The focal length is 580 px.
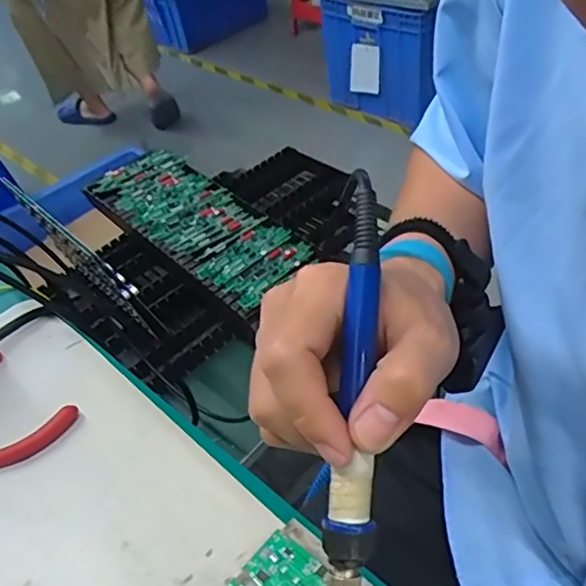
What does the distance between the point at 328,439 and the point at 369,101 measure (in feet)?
6.310

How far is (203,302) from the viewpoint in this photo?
0.748 m

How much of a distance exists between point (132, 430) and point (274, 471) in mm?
642

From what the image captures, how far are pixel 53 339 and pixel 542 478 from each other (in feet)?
1.113

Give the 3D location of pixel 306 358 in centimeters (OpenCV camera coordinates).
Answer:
(0.5, 2.4, 20.9)

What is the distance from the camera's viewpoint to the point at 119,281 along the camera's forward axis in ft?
2.122

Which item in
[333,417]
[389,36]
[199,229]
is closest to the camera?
[333,417]

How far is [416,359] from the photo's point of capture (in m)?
0.211

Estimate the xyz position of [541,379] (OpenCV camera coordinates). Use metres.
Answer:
(0.149, 0.052, 0.339)

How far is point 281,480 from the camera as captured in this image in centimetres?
94.1

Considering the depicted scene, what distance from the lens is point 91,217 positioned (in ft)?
4.259

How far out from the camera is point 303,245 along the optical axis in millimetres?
713

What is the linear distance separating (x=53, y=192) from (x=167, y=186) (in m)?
0.516

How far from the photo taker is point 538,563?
16.14 inches

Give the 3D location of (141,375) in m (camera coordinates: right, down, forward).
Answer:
(-0.185, 0.101, 0.715)

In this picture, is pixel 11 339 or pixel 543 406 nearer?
pixel 543 406

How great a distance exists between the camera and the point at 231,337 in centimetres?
75.1

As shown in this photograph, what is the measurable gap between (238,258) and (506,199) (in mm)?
427

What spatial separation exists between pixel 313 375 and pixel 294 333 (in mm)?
17

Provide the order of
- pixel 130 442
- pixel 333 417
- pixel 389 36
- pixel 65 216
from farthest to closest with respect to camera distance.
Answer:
pixel 389 36 > pixel 65 216 > pixel 130 442 > pixel 333 417

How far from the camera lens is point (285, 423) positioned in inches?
8.93

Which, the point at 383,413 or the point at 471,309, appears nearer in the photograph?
the point at 383,413

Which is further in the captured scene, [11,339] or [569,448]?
[11,339]
